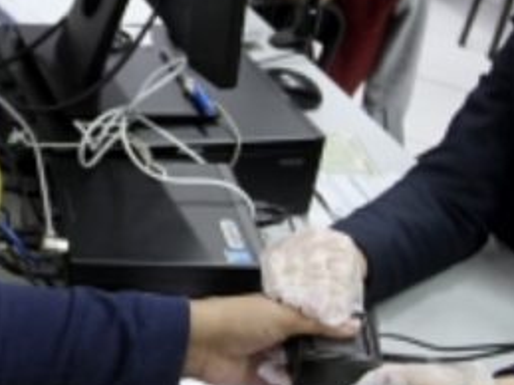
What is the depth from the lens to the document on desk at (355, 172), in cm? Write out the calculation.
Edges: (317, 177), (397, 177)
True size across the view ≈ 10.2 cm
Size in pixels = 397 - 317 = 80 px
Focal length ≈ 1140 px
Distance = focal length · true size / size in pixels = 1140 · 10.2 / 80 = 145.3 cm
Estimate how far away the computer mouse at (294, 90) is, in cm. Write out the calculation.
Edges: (275, 67), (315, 109)
True size across the view ≈ 8.4 cm
Size in pixels = √((315 - 275)² + (109 - 67)²) = 58 px
Distance = focal length · true size / size in pixels = 1140 · 8.4 / 58 = 165.1 cm
